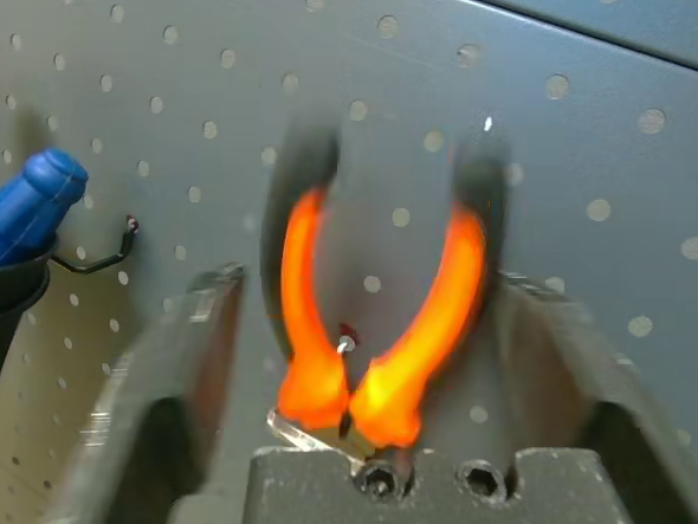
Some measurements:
point-to-point distance point x=607, y=455–the pliers at x=390, y=388 (centimetres) = 6
the pliers at x=390, y=388 z distance from camera (centimetres) = 14
farther of point x=259, y=13 and point x=186, y=324 = point x=259, y=13
